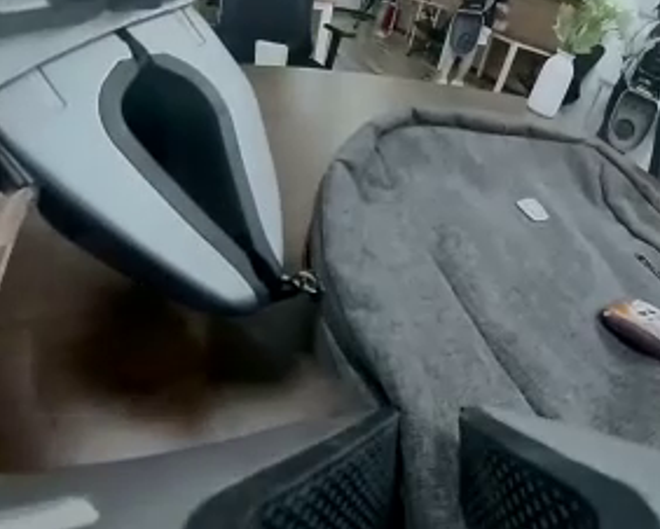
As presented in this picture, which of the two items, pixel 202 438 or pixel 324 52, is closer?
pixel 202 438

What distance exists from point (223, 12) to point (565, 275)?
1763 millimetres

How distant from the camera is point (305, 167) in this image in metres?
0.287

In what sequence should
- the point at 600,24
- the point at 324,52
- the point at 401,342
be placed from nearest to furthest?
the point at 401,342
the point at 600,24
the point at 324,52

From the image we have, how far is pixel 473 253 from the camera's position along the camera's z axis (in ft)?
0.546

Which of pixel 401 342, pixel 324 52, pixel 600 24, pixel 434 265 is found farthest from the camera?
pixel 324 52

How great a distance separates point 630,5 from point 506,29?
3.890m

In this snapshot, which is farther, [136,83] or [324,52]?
[324,52]

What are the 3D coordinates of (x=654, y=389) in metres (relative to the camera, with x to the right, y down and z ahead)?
(0.140, 0.062, 0.113)

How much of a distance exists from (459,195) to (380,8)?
571.7cm

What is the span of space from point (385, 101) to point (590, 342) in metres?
0.396

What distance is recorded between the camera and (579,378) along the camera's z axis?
12.3cm

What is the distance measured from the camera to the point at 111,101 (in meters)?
0.100

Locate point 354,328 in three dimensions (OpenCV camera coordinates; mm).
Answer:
(9, 25, 137)

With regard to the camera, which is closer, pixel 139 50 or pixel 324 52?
pixel 139 50

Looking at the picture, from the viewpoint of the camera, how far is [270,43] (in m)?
1.449

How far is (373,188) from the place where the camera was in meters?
0.187

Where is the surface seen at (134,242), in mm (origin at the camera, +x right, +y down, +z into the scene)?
(-58, -6, 105)

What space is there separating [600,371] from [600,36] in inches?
24.68

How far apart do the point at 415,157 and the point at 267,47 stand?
5.106 feet

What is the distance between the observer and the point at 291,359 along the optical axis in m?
0.160

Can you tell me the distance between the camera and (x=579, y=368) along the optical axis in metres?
0.126

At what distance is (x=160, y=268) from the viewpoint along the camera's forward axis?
11.2 cm
